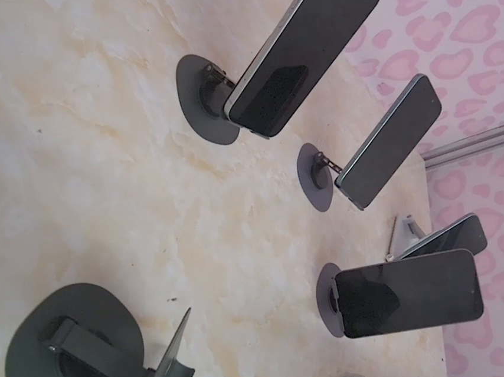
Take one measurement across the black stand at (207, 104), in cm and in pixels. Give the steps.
Actual span: about 8.1 cm
Edges: (203, 58), (211, 142)
Span in pixels = sqrt((211 - 203)^2 + (142 - 58)^2) = 84 px
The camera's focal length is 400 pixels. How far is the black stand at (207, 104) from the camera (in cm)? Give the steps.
Depth = focal length * actual span / span in pixels = 400 * 8.1 / 84 = 38.6 cm
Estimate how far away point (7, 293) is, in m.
0.224
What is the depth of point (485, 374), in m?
0.793
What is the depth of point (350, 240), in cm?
56.5
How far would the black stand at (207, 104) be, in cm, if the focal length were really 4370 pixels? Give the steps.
Depth = focal length * actual span / span in pixels = 4370 * 8.1 / 84 = 421.4 cm
